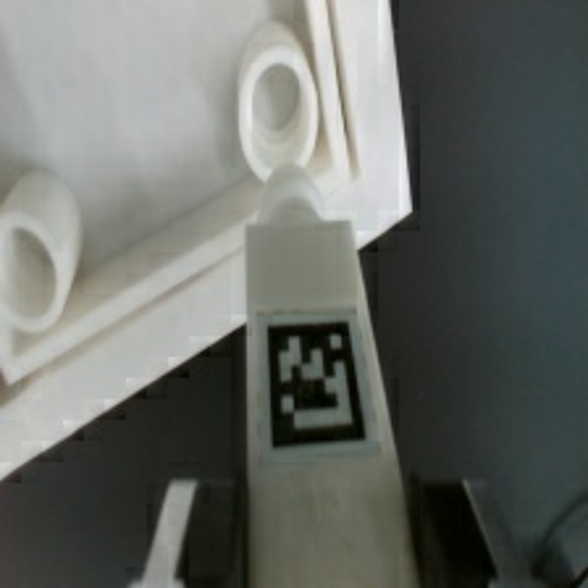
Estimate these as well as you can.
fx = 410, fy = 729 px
Operator: Calculate the distance from pixel 11,255 to pixel 185,489. (Unit: cm)
Robot: Around 16.0 cm.
Operator: Calculate the distance from pixel 27,366 to pixel 439,305. (Unit: cm)
Robot: Around 21.1 cm.
Operator: Calculate the distance from pixel 434,127 to pixel 397,253. (Unit: cm)
Robot: Around 4.2 cm.
Operator: how far away is pixel 185,489 from the camera in this shot
(Unit: cm)
Robot: Around 7.2 cm.
Operator: What's the depth of pixel 27,366 in this frame? (Unit: cm)
Robot: Around 18.7 cm.
Operator: Pixel 397,253 is how far from the camera? (Unit: cm)
Robot: Around 22.8 cm.
Operator: If you measured from the camera, would pixel 11,255 or pixel 439,305 be closer?
Robot: Pixel 11,255.
